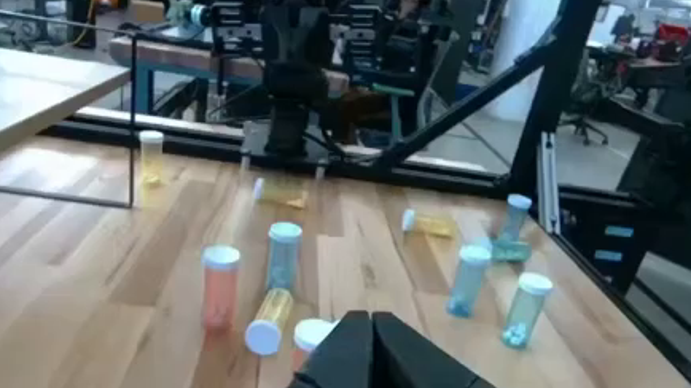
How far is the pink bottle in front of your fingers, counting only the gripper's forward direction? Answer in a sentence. Ignoring sideways offset, the pink bottle is ahead of the fingertips along the approach axis by 0.250 metres.
